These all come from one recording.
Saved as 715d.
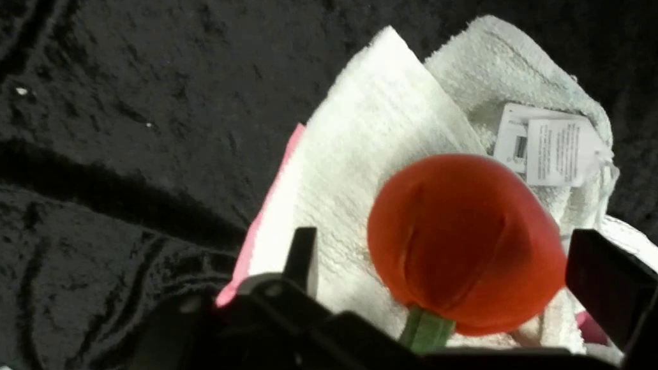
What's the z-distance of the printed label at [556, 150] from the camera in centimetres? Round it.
about 22 cm
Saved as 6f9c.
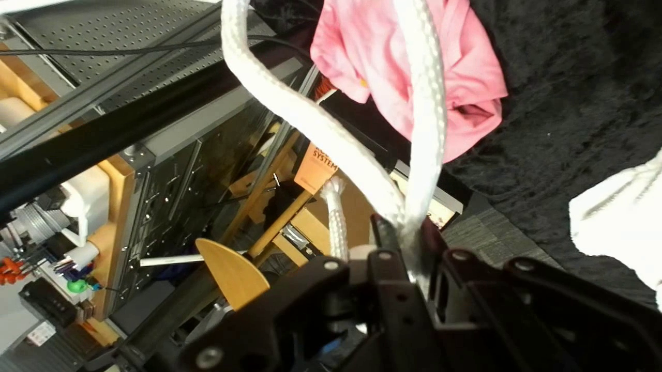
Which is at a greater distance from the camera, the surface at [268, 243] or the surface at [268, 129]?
the surface at [268, 129]
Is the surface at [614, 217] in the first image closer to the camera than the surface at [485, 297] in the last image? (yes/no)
no
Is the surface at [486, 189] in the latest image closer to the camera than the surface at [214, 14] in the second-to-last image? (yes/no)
no
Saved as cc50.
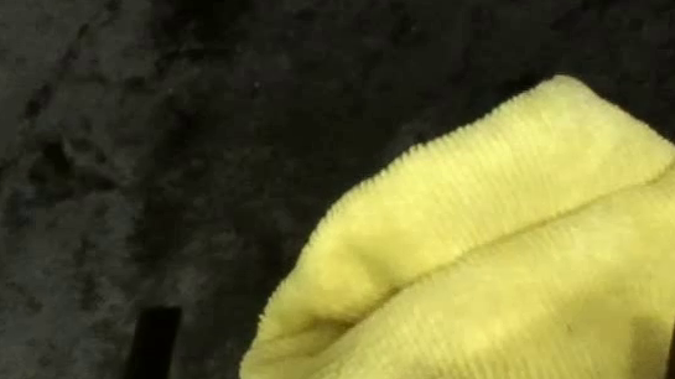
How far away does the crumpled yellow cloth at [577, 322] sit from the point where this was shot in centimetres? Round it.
about 17 cm
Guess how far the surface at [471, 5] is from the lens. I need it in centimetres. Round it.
about 20 cm
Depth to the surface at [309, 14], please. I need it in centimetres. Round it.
about 20 cm
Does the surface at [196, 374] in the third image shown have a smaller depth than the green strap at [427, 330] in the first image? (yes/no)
no
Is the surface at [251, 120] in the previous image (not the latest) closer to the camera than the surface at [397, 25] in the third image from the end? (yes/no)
no
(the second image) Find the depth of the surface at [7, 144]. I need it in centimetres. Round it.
about 78 cm
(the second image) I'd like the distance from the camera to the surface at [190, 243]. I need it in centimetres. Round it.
about 256 cm
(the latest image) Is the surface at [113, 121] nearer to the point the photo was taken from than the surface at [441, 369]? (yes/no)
no
